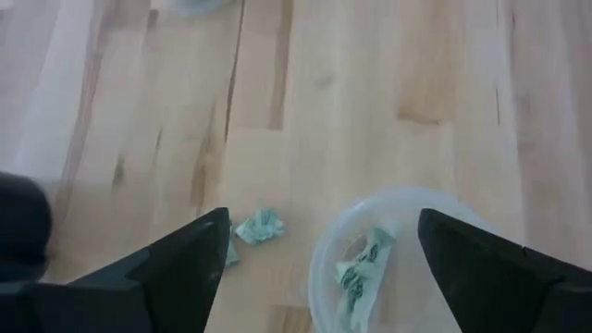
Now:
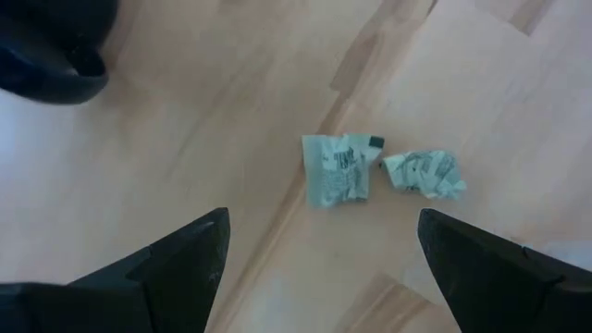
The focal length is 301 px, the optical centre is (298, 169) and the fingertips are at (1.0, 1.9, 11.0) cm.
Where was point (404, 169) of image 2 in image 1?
[247, 231]
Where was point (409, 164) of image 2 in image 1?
[247, 226]
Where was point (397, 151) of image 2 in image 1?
[241, 222]
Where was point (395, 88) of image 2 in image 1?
[226, 188]
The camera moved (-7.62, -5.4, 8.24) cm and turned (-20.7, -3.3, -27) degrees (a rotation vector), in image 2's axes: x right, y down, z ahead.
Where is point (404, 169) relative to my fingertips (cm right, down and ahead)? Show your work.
Same point in image 1: (247, 231)
Lens distortion: small
Without the rotation = (247, 231) rotated by (20.7, 3.3, 27) degrees = (267, 99)
Shift in x = 267 - 404 = -137 px
Pixels from centre = 267 - 298 = -31 px
Depth = (focal length * move right - pixels from centre * move ahead) / shift = (301 * (-7.62) - (-31) * 8.24) / (-137) = (-2293.62 - (-255.44)) / (-137) = -2038.18 / (-137) = 14.9 cm
Right of the camera = (x - centre x) * depth / focal length = (404 - 298) * 14.9 / 301 = 5.2 cm
Down from the camera = (y - centre y) * depth / focal length = (169 - 169) * 14.9 / 301 = 0.0 cm
Offset = (right, down, depth) - fingertips = (5.2, 0.0, 14.9) - (1.0, 1.9, 11.0) = (4.2, -1.9, 3.9) cm
Between the fingers? no
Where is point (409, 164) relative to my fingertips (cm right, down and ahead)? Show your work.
Same point in image 1: (247, 226)
Lens distortion: small
Without the rotation = (247, 226) rotated by (20.7, 3.3, 27) degrees = (269, 94)
Shift in x = 269 - 409 = -140 px
Pixels from centre = 269 - 298 = -29 px
Depth = (focal length * move right - pixels from centre * move ahead) / shift = (301 * (-7.62) - (-29) * 8.24) / (-140) = (-2293.62 - (-238.96)) / (-140) = -2054.66 / (-140) = 14.7 cm
Right of the camera = (x - centre x) * depth / focal length = (409 - 298) * 14.7 / 301 = 5.4 cm
Down from the camera = (y - centre y) * depth / focal length = (164 - 169) * 14.7 / 301 = -0.2 cm
Offset = (right, down, depth) - fingertips = (5.4, -0.2, 14.7) - (1.0, 1.9, 11.0) = (4.4, -2.1, 3.7) cm
Between the fingers? no
